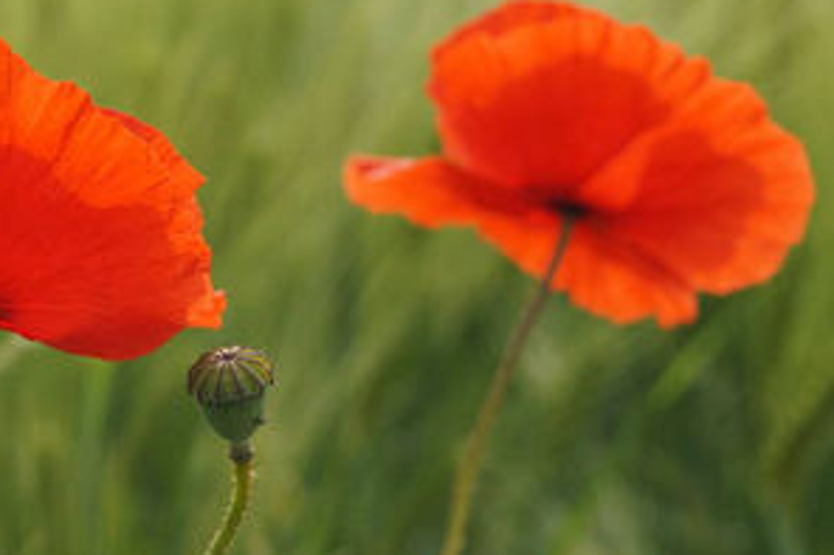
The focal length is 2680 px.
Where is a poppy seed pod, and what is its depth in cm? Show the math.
Position in the image: (232, 390)
Edge pixels: (226, 347), (238, 443)
Span in pixels = sqrt((238 - 226)^2 + (443 - 347)^2) = 97 px
Real span ≈ 1.4 cm
Depth = focal length * real span / span in pixels = 2680 * 1.4 / 97 = 38.7 cm
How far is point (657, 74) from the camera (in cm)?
50.4
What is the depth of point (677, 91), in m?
0.505
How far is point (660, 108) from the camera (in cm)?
50.5
